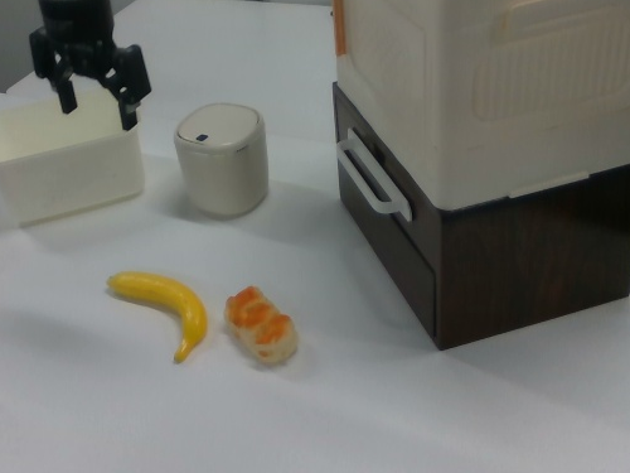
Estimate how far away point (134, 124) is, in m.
0.884
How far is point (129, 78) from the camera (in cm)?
83.4
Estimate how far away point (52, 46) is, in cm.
87.3
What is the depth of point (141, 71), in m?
0.845
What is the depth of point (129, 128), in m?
0.887
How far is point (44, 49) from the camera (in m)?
0.882
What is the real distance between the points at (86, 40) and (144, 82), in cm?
7.9
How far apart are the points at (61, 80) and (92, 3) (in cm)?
13.0
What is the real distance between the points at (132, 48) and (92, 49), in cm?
4.6
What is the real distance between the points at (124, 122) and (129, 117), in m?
0.009
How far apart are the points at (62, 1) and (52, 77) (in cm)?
11.6
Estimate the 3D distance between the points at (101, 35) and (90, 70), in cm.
4.5
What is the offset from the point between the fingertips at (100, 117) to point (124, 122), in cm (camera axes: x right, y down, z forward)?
3.4, 0.8, -3.5
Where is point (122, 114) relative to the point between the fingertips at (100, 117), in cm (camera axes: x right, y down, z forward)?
3.3, -0.1, -4.2
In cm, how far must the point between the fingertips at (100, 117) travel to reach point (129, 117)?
5.5
